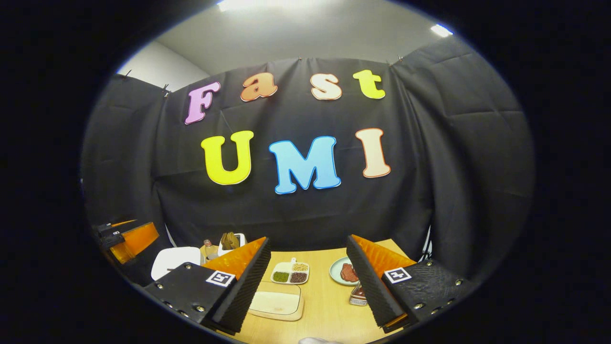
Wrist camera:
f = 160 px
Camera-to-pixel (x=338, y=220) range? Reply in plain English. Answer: It's about 79.8 cm away.
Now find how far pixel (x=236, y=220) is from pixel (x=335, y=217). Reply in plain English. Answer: They're about 54.9 cm apart.
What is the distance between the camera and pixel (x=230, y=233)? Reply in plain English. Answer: I'd say 56.0 cm.
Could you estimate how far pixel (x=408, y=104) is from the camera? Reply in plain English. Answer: That's 78.5 cm.
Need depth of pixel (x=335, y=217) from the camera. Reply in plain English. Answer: Approximately 79.7 cm.
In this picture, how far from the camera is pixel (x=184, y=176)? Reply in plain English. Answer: Close to 73.3 cm.
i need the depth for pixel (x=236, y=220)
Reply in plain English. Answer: 76.5 cm or so.
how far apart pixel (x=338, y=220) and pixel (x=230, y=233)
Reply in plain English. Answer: Straight line: 55.2 cm.
